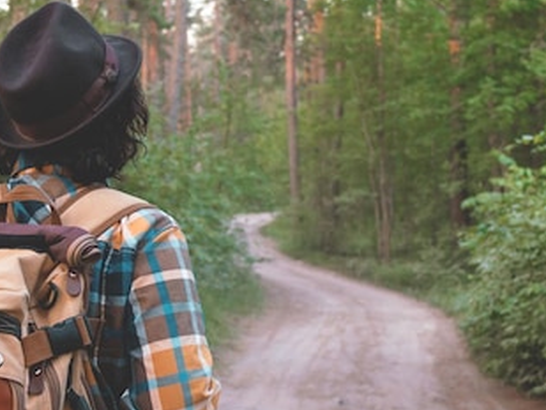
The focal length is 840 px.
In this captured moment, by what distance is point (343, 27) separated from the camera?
2441 centimetres

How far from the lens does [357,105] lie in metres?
25.3

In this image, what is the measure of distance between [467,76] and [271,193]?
8751 millimetres

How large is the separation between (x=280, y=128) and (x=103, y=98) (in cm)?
3200

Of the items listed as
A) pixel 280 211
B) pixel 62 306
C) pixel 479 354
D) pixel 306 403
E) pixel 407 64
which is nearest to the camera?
pixel 62 306

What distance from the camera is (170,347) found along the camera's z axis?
159 centimetres

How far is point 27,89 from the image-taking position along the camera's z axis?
1.69 m

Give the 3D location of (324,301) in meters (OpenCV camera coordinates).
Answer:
(1.16, 2.20, 19.25)

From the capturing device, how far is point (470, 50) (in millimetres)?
20333

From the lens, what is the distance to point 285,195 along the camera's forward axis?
3234cm

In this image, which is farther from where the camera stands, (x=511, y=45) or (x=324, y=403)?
(x=511, y=45)

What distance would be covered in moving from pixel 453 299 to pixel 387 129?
9.05 meters

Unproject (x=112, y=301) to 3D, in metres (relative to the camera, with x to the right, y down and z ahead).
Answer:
(-0.31, 0.19, 1.62)

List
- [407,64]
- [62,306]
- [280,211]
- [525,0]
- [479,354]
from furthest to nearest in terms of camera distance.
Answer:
1. [280,211]
2. [407,64]
3. [525,0]
4. [479,354]
5. [62,306]

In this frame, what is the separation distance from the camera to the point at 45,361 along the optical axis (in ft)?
4.70

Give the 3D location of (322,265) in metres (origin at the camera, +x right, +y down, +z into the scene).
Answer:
(1.64, 2.04, 28.17)

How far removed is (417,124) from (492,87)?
197 inches

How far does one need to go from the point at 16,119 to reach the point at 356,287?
21.4 m

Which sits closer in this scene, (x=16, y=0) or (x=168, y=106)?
(x=16, y=0)

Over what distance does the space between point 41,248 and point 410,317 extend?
15.3m

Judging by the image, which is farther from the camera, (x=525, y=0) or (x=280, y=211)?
(x=280, y=211)

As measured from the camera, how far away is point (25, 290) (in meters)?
1.45

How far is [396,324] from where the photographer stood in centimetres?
1523
